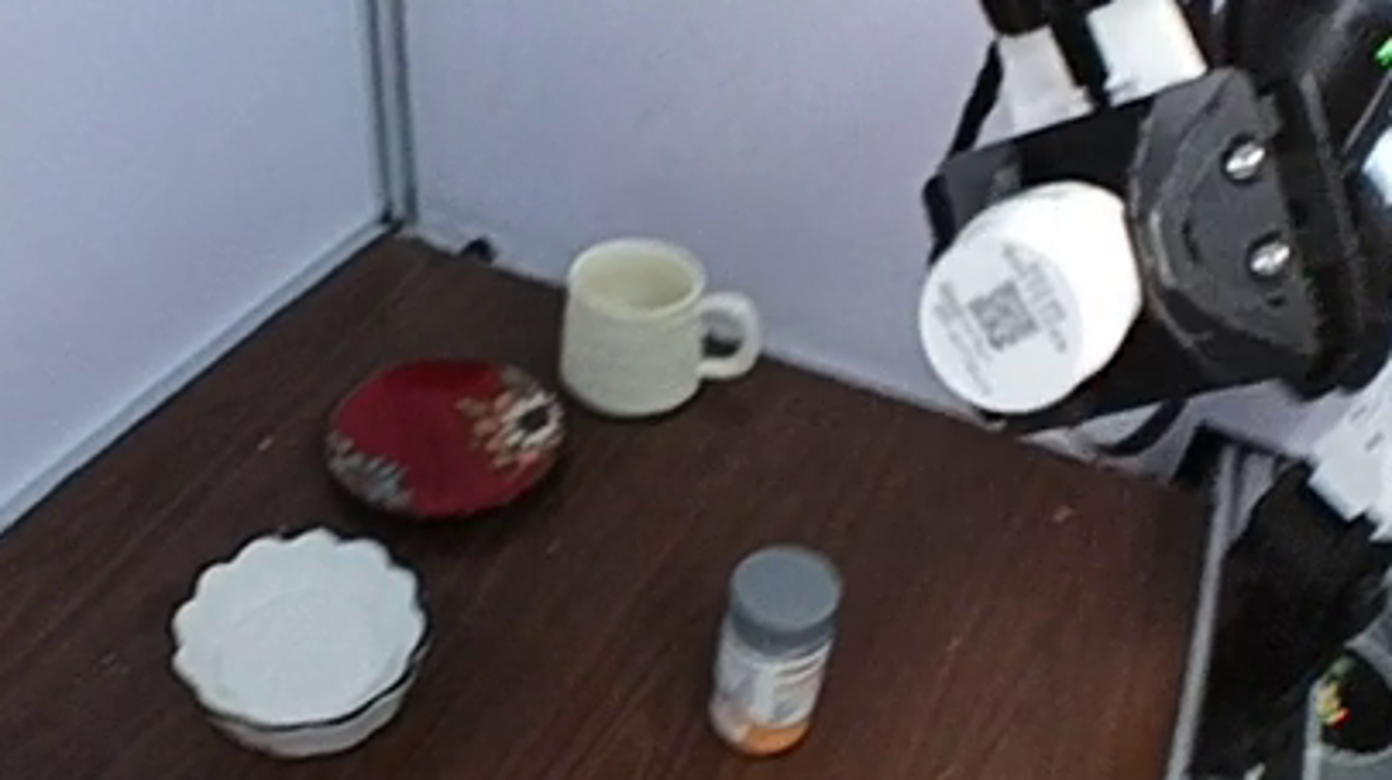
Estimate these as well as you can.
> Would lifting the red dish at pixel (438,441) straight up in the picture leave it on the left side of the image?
yes
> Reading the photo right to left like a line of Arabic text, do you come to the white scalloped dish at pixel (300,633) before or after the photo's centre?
after
